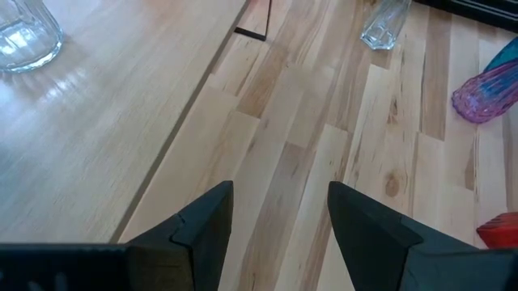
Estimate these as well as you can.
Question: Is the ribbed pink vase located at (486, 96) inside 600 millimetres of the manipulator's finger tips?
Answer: yes

